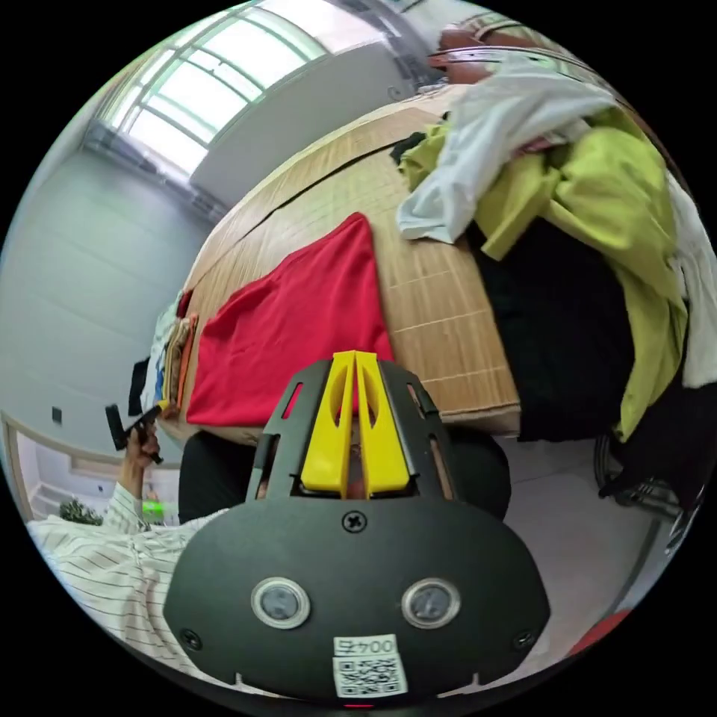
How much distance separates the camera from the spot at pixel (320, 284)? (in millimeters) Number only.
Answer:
377
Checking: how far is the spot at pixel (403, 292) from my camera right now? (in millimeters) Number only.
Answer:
283
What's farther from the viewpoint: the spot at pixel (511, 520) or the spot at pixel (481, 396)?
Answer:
spot at pixel (511, 520)
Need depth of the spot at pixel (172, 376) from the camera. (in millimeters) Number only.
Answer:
617
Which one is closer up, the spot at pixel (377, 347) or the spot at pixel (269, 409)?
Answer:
spot at pixel (377, 347)
